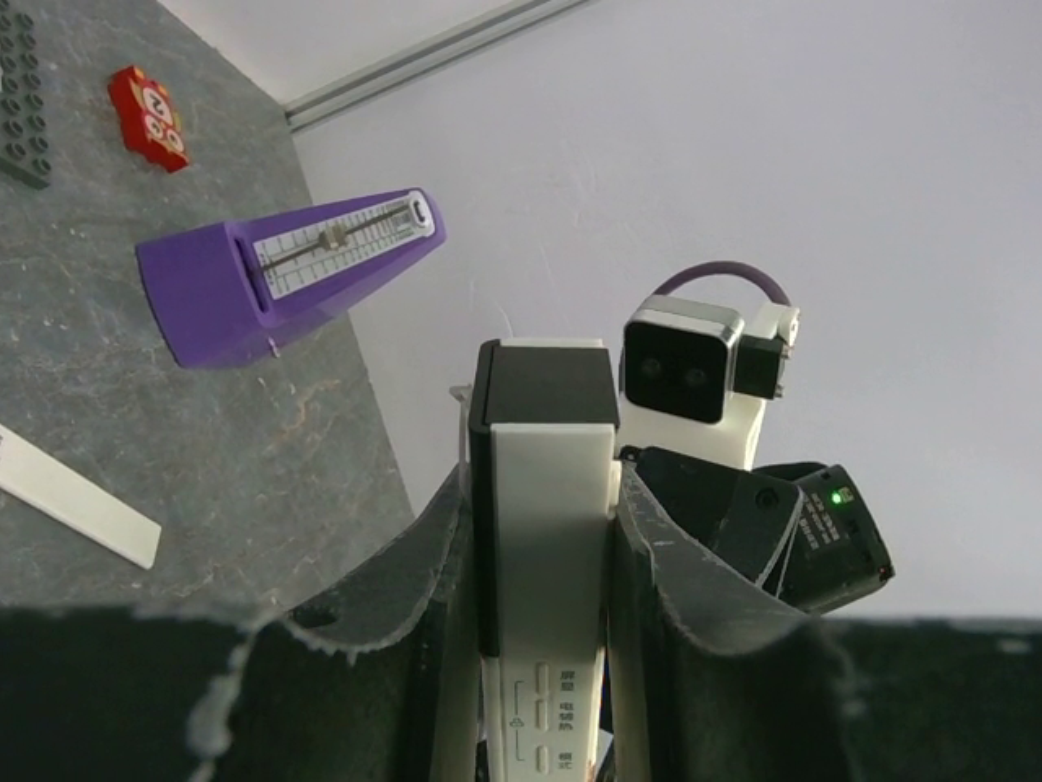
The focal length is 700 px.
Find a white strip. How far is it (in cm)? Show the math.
Position in the image: (17, 468)
Edge pixels: (10, 494), (36, 448)
Apparent size = sqrt((36 - 10)^2 + (494 - 448)^2) = 53 px
True size: about 2.6 cm
Distance from the camera = focal length * true size / apparent size = 700 * 2.6 / 53 = 34.3 cm
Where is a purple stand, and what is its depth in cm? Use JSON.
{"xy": [284, 277], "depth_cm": 49.8}
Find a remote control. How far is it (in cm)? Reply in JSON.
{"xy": [552, 571], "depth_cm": 11.8}
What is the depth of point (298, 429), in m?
0.619
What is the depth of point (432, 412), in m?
0.862
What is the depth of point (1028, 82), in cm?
79.5
